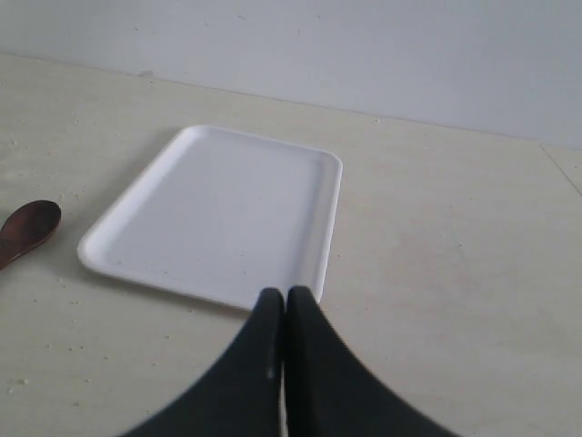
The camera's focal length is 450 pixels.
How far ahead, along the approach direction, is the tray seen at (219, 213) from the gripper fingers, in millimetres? The approach depth from the fingertips to the tray seen at (219, 213) is about 294 millimetres.
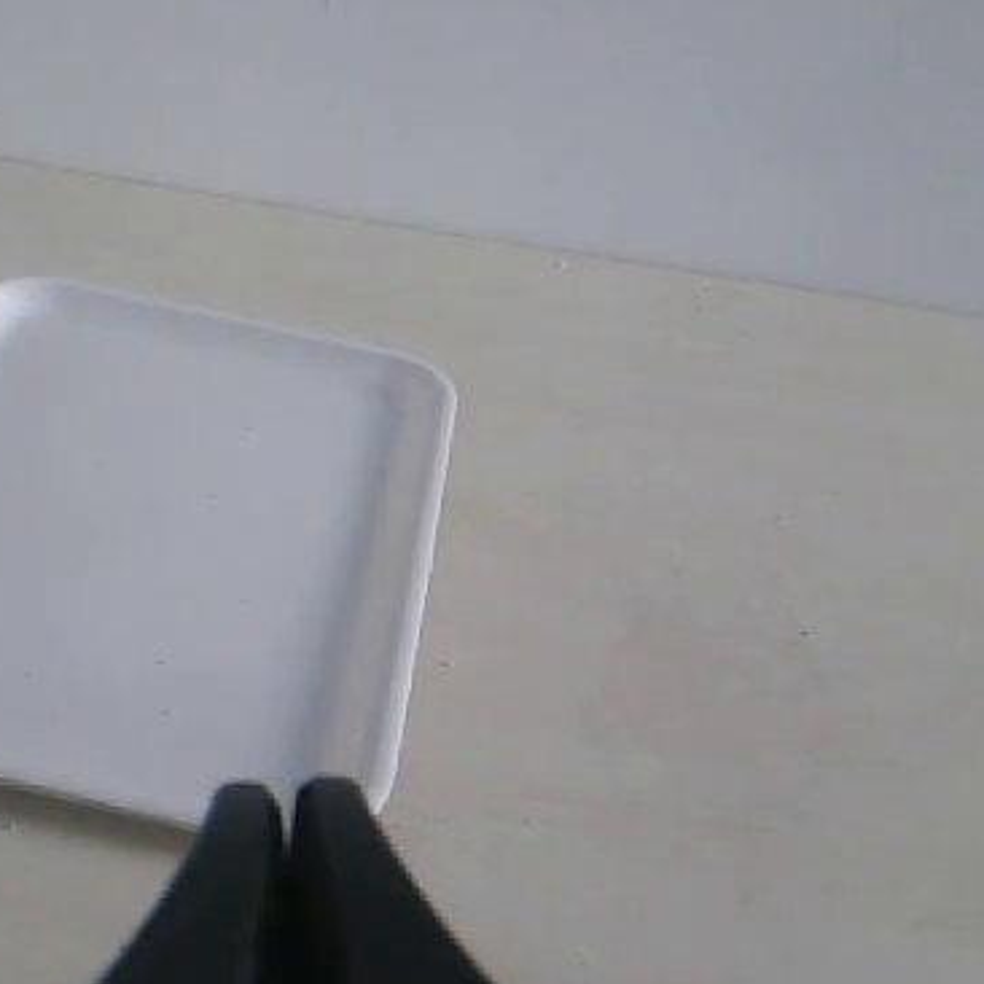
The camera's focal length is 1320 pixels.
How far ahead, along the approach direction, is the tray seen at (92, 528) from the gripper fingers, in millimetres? The approach depth from the fingertips to the tray seen at (92, 528) is about 300 millimetres.
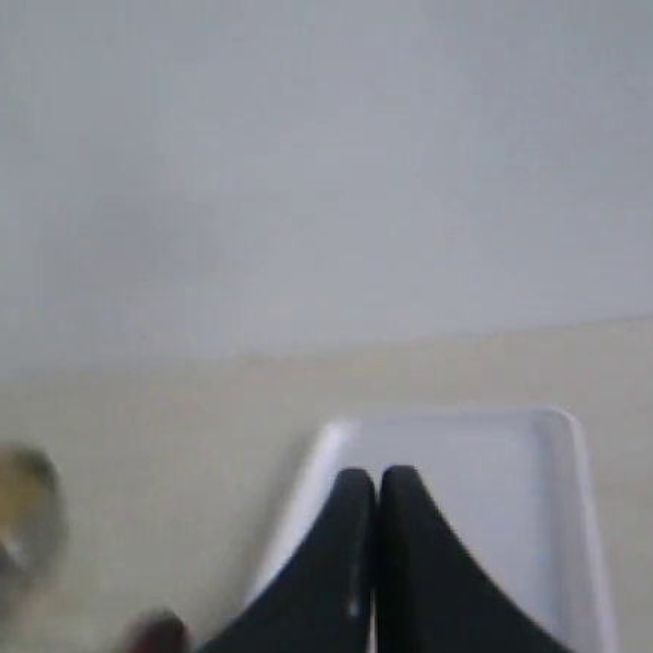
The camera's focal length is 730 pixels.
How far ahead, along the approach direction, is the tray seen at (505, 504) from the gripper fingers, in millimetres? The approach depth from the fingertips to the tray seen at (505, 504) is about 298 millimetres.
